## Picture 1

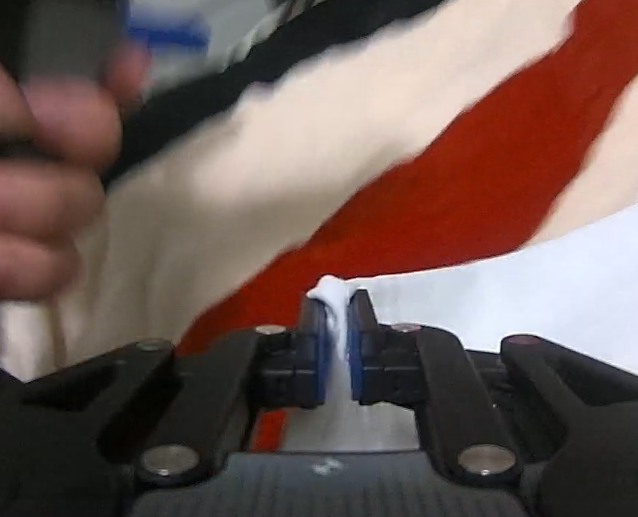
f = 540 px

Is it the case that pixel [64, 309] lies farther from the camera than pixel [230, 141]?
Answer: Nope
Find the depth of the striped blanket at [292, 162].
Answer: Approximately 30.9cm
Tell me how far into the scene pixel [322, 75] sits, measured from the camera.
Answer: Approximately 36.2cm
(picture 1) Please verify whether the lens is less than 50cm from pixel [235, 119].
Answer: Yep
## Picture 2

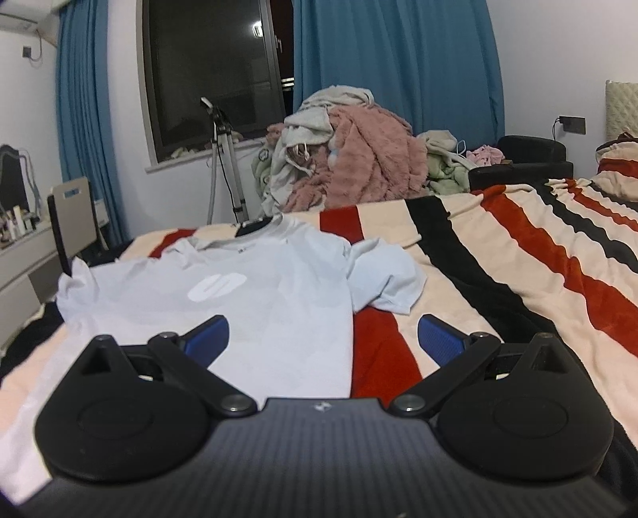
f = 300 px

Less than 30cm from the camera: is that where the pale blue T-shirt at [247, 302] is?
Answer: Nope
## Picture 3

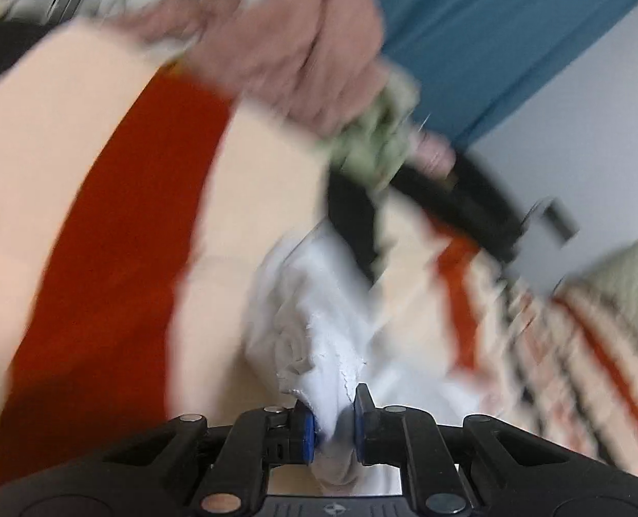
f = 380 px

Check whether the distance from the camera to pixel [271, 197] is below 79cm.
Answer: Yep
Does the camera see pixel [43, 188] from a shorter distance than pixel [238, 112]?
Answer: Yep
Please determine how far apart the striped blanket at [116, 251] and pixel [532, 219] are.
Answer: Approximately 152.5cm
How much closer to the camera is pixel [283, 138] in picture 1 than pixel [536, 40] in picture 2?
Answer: 71.5cm
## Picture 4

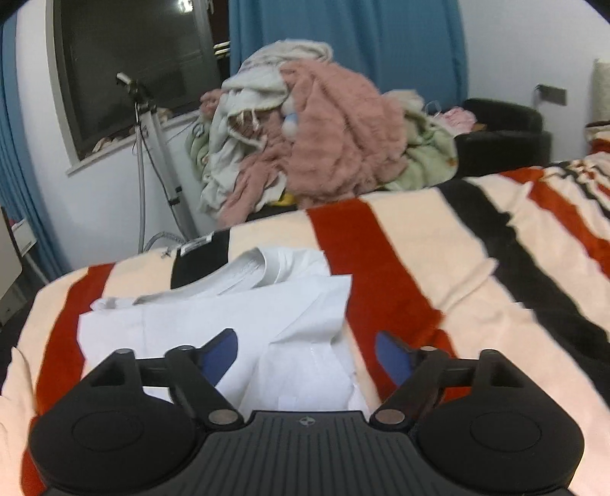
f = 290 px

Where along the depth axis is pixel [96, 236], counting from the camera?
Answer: Approximately 124.4cm
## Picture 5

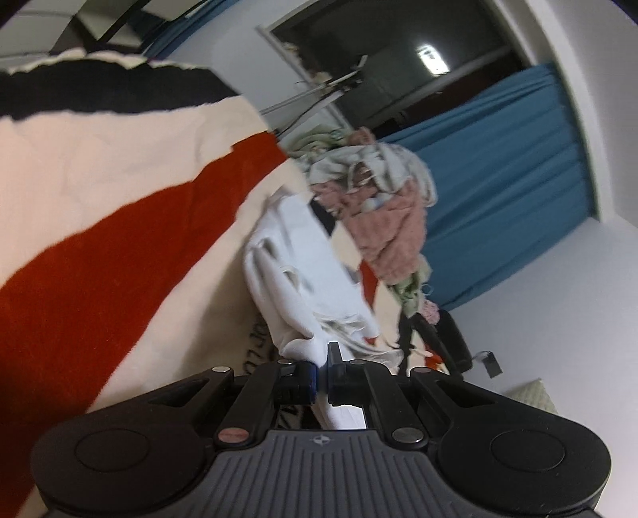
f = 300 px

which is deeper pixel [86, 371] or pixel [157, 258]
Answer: Pixel [157, 258]
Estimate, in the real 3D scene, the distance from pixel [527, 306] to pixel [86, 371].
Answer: Approximately 228.5cm
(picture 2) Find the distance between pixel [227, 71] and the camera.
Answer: Approximately 161.1cm
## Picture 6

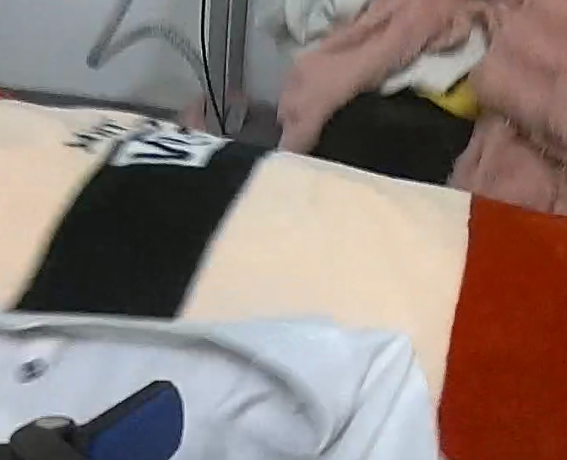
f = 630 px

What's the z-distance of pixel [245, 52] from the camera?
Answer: Approximately 133.6cm
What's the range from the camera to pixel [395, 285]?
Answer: Approximately 28.9cm
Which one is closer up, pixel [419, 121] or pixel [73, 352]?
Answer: Pixel [73, 352]
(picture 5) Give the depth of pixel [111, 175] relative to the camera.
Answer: Approximately 19.2cm
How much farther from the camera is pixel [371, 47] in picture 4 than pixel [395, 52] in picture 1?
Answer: 73.8cm
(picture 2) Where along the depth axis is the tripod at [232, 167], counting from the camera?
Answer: Approximately 149.1cm
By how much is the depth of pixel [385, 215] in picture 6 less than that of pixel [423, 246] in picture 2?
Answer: 22.5cm
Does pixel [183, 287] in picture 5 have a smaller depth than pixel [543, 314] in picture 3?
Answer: Yep
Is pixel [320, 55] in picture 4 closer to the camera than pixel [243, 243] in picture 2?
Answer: Nope
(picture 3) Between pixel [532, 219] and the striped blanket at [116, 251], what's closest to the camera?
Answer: The striped blanket at [116, 251]
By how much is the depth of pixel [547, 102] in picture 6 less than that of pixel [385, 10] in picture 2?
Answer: 67.2cm
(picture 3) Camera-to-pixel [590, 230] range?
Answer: Approximately 115.8cm
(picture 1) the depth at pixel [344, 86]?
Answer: Approximately 35.2cm
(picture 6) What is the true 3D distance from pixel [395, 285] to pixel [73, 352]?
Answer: Approximately 14.7cm
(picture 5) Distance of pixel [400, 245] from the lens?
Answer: Approximately 135.4cm
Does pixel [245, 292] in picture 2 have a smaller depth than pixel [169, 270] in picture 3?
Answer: Nope
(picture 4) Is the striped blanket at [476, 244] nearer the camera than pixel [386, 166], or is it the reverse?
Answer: The striped blanket at [476, 244]
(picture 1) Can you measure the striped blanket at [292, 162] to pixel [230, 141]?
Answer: Approximately 4.8cm
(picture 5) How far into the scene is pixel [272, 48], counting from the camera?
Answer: Approximately 132.4cm
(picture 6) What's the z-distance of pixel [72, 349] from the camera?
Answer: Approximately 23.2cm
